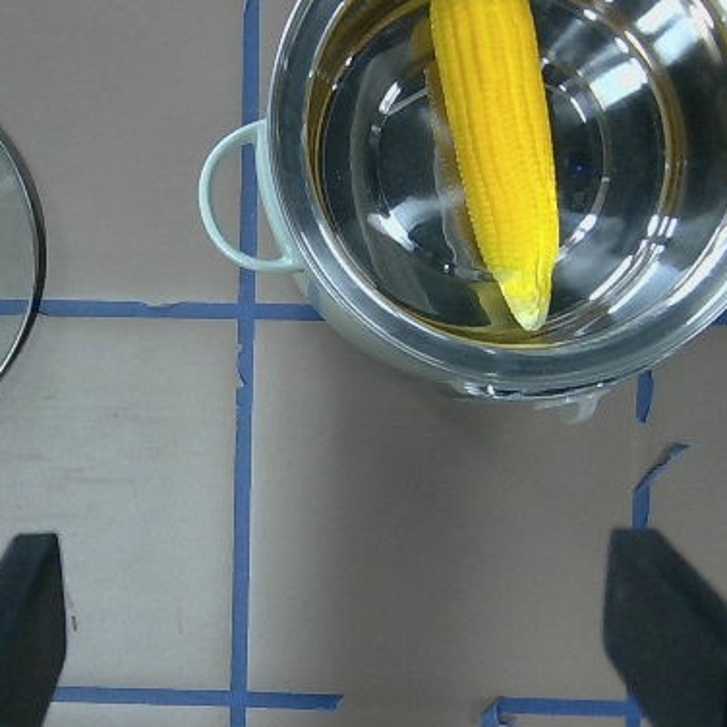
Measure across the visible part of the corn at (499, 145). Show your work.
Physical span ≈ 4.5 cm
Edge pixels: (458, 152), (549, 137)
Apparent span = √((549 − 458)² + (152 − 137)²) = 92 px
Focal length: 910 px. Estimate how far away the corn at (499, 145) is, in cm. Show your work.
Depth = focal length × physical span / apparent span = 910 × 4.5 / 92 = 44.5 cm
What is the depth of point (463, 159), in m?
0.46
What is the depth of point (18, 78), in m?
0.55
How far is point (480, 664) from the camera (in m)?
0.55
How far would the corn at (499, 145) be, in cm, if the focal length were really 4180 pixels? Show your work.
Depth = focal length × physical span / apparent span = 4180 × 4.5 / 92 = 204.5 cm
